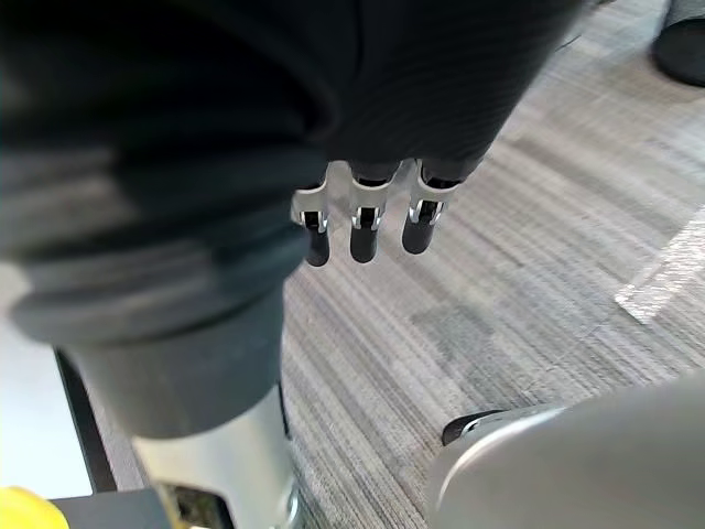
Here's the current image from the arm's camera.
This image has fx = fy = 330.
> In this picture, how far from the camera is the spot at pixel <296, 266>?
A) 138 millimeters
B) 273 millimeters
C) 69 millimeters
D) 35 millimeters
C)
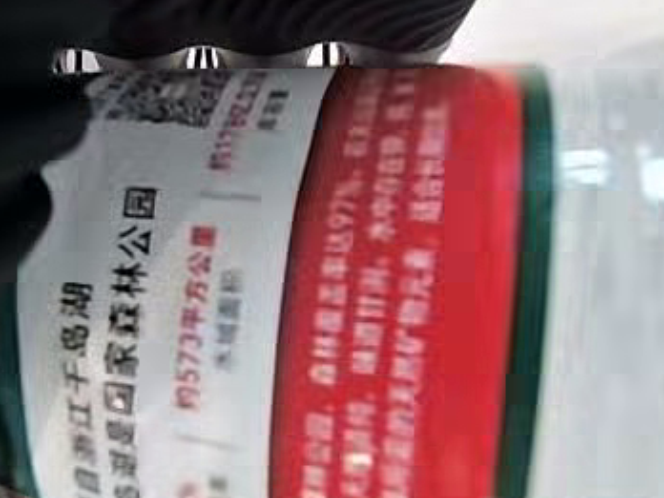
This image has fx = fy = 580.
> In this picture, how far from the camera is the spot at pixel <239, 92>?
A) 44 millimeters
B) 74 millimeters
B)
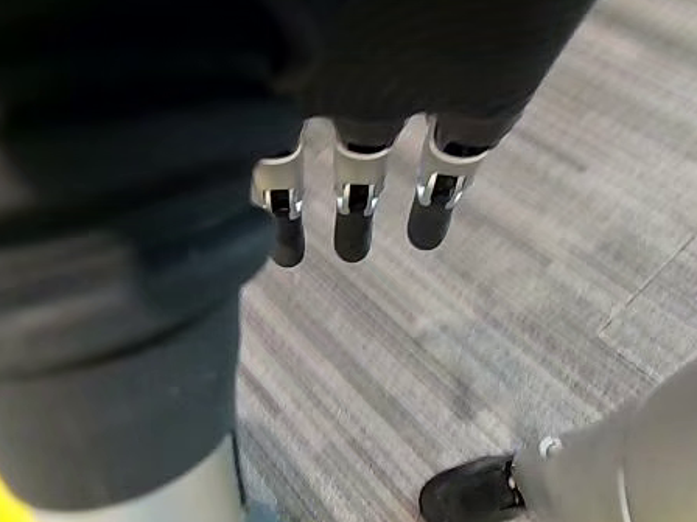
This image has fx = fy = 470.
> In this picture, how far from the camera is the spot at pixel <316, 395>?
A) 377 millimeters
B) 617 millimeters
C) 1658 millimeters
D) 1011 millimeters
B)
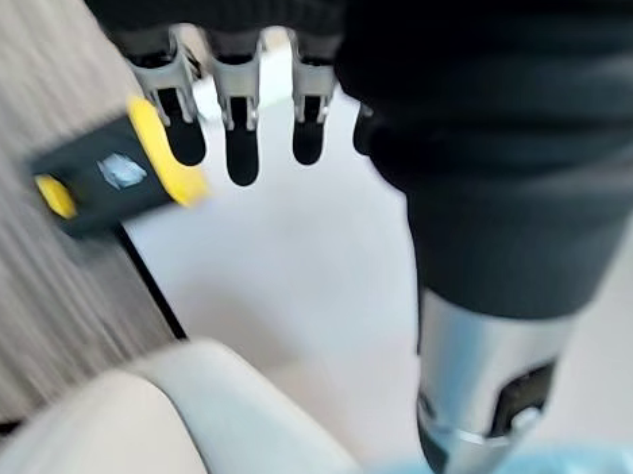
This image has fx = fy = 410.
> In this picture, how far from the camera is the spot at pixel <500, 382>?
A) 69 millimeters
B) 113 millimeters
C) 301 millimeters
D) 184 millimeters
A)
